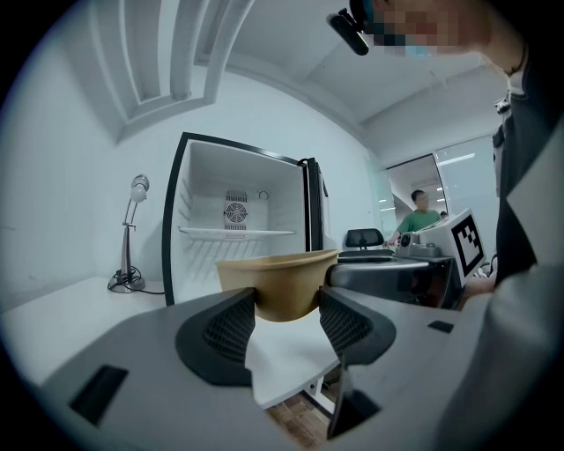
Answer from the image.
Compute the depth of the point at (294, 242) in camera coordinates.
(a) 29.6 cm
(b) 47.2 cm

b

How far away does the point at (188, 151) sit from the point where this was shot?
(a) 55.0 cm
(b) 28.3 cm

b

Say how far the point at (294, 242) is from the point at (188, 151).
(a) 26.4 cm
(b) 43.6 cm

b

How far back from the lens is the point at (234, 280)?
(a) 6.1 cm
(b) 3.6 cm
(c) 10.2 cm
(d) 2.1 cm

c

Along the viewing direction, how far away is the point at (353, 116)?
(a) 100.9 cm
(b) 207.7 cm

b

